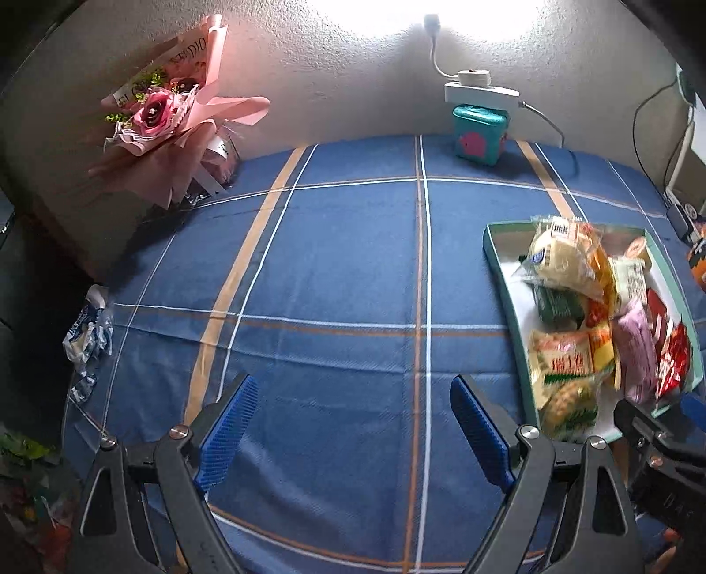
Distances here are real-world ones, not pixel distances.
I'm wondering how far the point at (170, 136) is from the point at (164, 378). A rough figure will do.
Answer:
roughly 36 cm
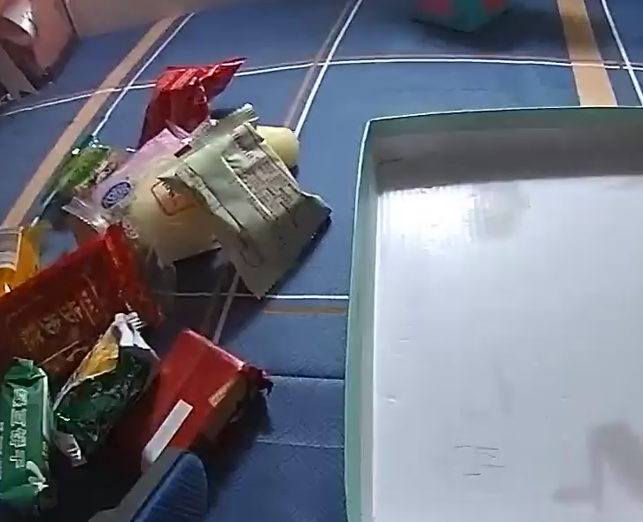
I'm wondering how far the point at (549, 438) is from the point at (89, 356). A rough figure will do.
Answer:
roughly 21 cm
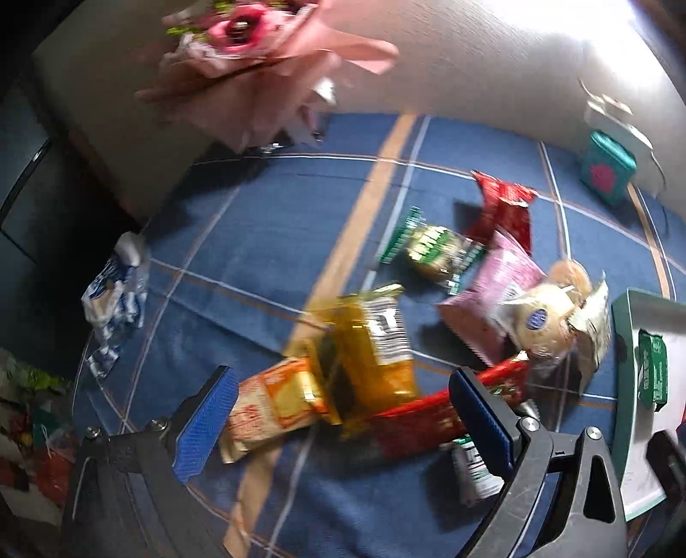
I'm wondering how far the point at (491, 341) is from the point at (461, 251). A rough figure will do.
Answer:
roughly 8 cm
